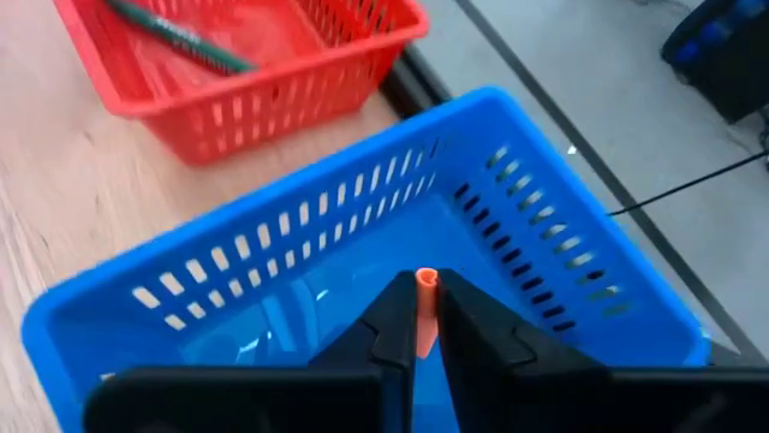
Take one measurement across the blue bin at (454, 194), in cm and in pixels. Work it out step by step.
Real size ≈ 15.6 cm
Opposite edges: (63, 283), (614, 225)
Size in pixels = √((614 - 63)² + (283 - 225)²) = 554 px
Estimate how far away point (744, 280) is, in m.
1.362
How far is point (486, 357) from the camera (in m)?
0.066
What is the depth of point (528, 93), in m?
1.464
